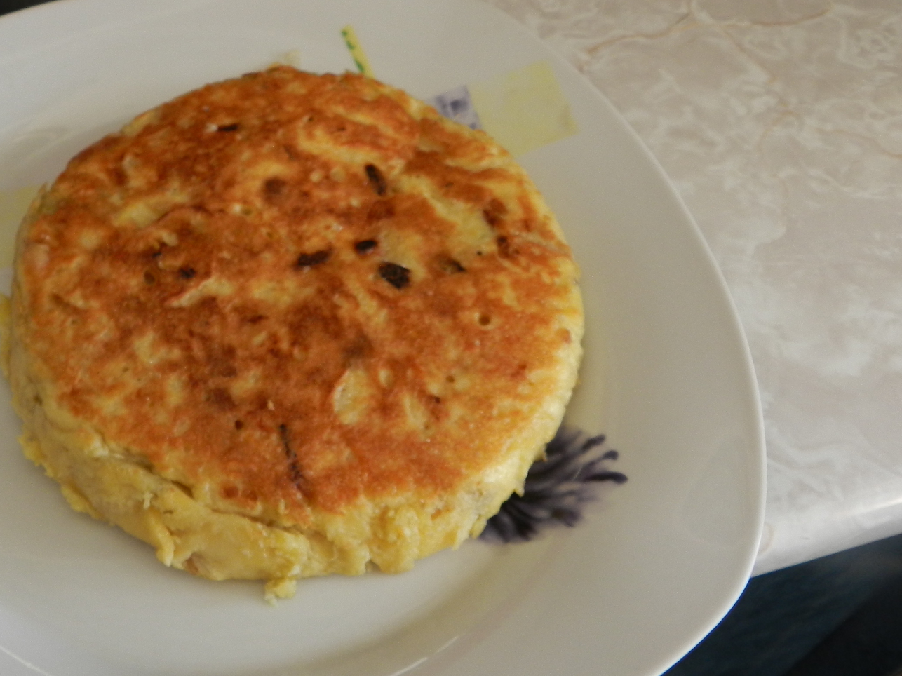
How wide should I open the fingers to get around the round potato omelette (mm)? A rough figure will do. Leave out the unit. 155
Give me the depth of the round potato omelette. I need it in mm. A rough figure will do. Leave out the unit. 311
